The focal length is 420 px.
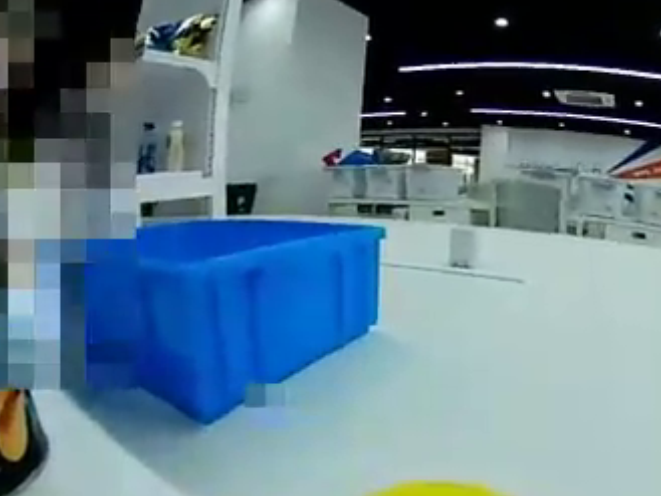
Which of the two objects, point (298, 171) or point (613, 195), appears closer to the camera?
point (613, 195)

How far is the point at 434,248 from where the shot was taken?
2.248 feet

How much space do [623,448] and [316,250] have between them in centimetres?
18.3

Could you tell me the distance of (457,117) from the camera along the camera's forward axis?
5.642 metres

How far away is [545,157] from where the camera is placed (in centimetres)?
538.8

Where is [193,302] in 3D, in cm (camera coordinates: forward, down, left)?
(17.1, 2.0, 5.8)

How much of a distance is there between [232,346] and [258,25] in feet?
11.376

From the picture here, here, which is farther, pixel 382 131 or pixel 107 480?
pixel 382 131

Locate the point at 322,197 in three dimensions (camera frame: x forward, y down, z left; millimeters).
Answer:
(3107, -368, 67)

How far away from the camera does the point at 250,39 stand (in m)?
3.101

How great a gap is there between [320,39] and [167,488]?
11.660 feet

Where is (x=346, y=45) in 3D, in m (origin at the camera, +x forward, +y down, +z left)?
(3.501, -1.820, -0.040)

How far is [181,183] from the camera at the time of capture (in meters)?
1.274

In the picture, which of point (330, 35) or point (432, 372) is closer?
point (432, 372)

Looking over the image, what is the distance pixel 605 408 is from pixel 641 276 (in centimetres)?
44.5

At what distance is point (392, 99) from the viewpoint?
5.857m

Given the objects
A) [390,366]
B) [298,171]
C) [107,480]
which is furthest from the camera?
[298,171]

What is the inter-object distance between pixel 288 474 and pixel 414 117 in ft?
20.033

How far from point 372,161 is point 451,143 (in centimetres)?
323.1

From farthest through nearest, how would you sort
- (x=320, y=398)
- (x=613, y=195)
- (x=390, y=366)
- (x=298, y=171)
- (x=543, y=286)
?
(x=298, y=171) → (x=613, y=195) → (x=543, y=286) → (x=390, y=366) → (x=320, y=398)

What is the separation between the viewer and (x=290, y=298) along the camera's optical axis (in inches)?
8.68

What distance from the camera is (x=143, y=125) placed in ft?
4.835

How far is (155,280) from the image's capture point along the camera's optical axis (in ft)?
0.584
